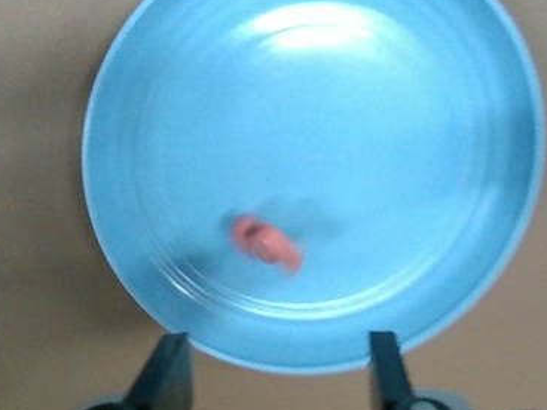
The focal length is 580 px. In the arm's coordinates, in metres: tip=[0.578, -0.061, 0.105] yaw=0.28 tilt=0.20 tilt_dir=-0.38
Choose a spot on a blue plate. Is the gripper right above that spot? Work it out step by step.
Blue plate: at (321, 79)
Spot straight below the gripper: (255, 229)
Error right in the image ≈ 0.032 m
Error up in the image ≈ 0.067 m
Image right, in the arm's axes = (cos(yaw), sin(yaw)) = (cos(0.28), sin(0.28)) = (0.961, 0.276)
Image up, in the arm's axes = (-sin(yaw), cos(yaw)) = (-0.276, 0.961)
Move = error right × image right + error up × image up = 0.032 × (0.961, 0.276) + 0.067 × (-0.276, 0.961) = (0.012, 0.073) m
Goal = tip + move = (0.578, -0.061) + (0.012, 0.073) = (0.590, 0.012) m
Length of the move = √(0.012² + 0.073²) = 0.074 m
Lined up (within 0.02 m)? 0.074 ≥ 0.02, so no
